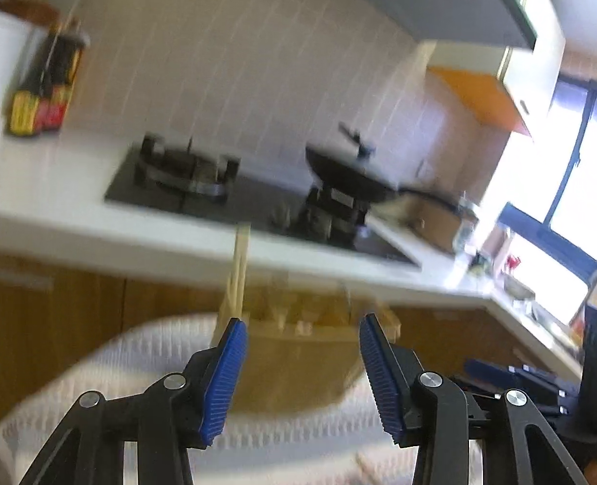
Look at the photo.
Prompt: What's the depth of point x=233, y=22 in this frame in cm? No need to be exact.
Response: 69

Prompt: Point x=505, y=69 is how far from the camera in cm? No need to be exact.
Response: 72

Prompt: What's the length of the vector from point x=450, y=433 to point x=233, y=22 in cm? No need to be exact.
Response: 97

Prompt: Distance between point x=208, y=460 and point x=250, y=35 please
(Unit: cm) No need to be exact.
Response: 98

